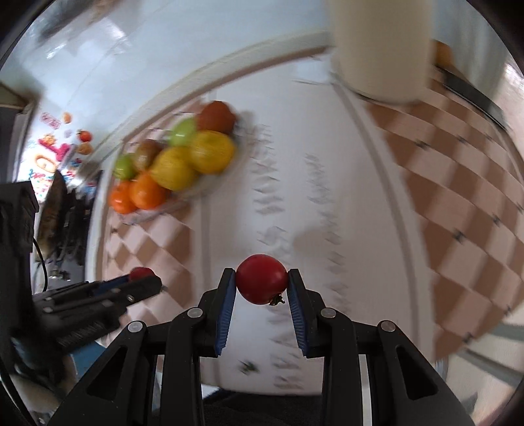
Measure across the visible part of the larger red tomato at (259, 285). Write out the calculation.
Real size: about 3.0 cm
Edges: (255, 303), (267, 255)
Size in the image = sqrt((267 - 255)^2 + (303 - 255)^2) = 49 px
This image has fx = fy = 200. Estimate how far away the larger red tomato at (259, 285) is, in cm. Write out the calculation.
Depth = focal length * real size / size in the image = 200 * 3.0 / 49 = 12.2 cm
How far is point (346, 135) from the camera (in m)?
0.223
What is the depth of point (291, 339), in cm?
18.1
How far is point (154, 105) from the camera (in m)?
0.397
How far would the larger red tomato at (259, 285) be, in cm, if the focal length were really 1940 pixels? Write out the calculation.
Depth = focal length * real size / size in the image = 1940 * 3.0 / 49 = 118.8 cm
